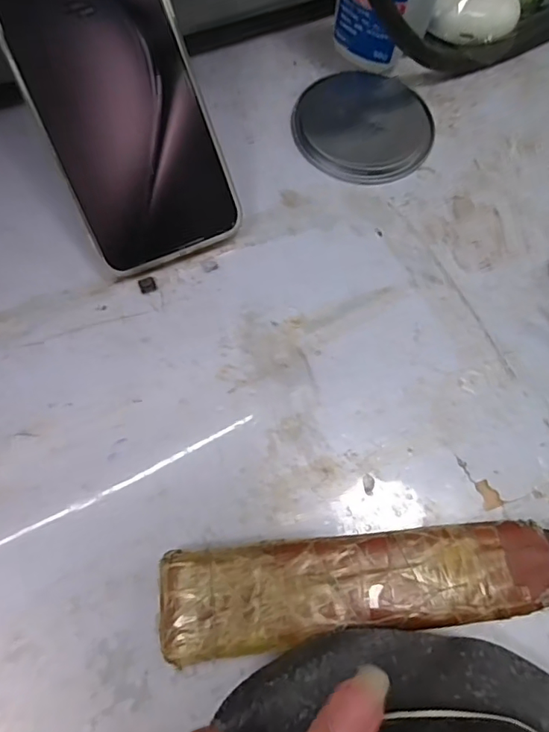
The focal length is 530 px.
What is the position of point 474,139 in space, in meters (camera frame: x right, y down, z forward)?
(0.118, -0.135, 0.311)

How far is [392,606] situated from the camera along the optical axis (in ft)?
0.665

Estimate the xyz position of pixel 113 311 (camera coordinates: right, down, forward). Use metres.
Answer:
(-0.080, -0.027, 0.261)

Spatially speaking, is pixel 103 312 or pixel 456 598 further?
pixel 103 312

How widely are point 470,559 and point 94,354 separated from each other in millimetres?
188

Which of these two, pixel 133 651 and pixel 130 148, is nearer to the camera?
pixel 133 651

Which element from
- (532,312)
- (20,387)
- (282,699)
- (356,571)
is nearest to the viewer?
(282,699)

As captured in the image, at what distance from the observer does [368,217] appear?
0.287 meters

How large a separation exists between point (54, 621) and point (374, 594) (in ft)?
0.425

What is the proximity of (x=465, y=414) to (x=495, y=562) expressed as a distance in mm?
68

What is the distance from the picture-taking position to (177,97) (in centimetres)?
24.9

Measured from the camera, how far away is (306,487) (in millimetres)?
234

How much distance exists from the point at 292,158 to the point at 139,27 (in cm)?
10.0

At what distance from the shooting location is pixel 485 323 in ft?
0.874

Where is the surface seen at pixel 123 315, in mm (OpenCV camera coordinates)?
(-75, -25, 261)

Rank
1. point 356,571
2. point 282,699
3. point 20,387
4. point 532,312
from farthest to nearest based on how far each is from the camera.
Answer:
point 532,312
point 20,387
point 356,571
point 282,699

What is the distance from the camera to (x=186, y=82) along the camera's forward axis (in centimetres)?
24.9

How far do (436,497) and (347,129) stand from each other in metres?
0.211

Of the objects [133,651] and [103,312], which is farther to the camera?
[103,312]

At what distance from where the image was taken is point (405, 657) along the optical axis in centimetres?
19.1

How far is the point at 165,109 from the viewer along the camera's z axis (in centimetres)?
24.9

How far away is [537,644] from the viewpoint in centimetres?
21.5

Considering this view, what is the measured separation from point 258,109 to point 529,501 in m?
0.257
